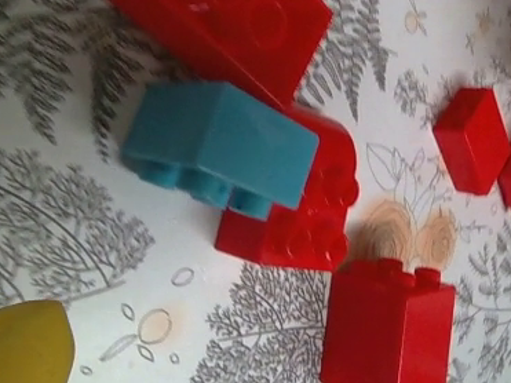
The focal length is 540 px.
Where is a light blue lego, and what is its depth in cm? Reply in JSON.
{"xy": [203, 138], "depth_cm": 10.9}
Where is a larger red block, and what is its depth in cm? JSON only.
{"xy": [303, 237], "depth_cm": 14.2}
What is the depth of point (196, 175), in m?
0.115
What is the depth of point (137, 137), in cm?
12.6
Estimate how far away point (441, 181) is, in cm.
23.9
